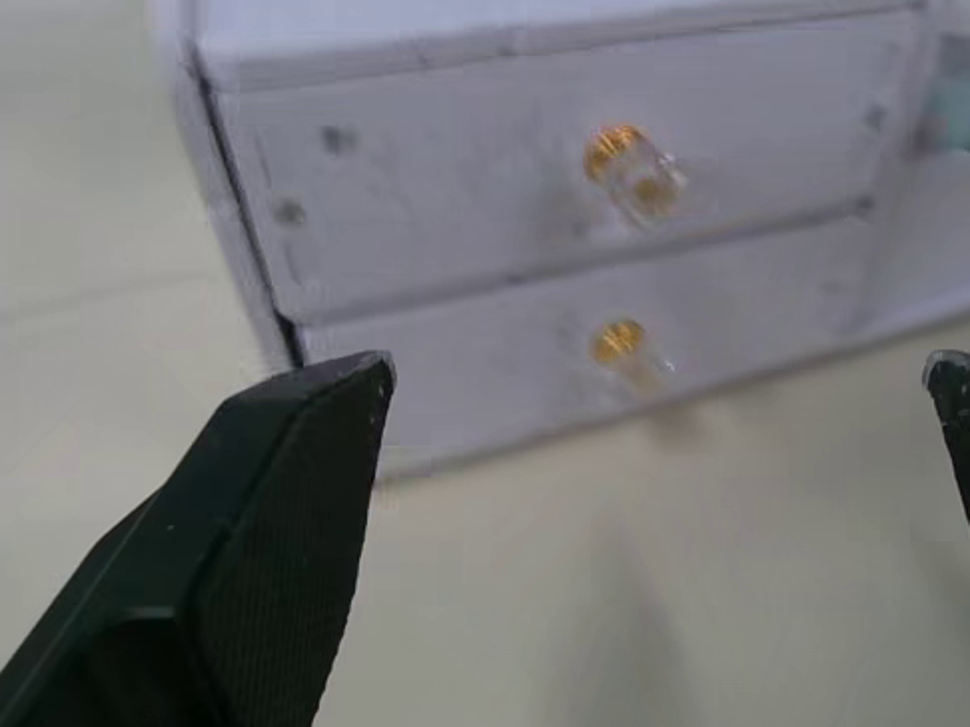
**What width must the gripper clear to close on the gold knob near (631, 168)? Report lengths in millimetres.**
15 mm

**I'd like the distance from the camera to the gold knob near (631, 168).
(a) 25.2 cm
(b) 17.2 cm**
b

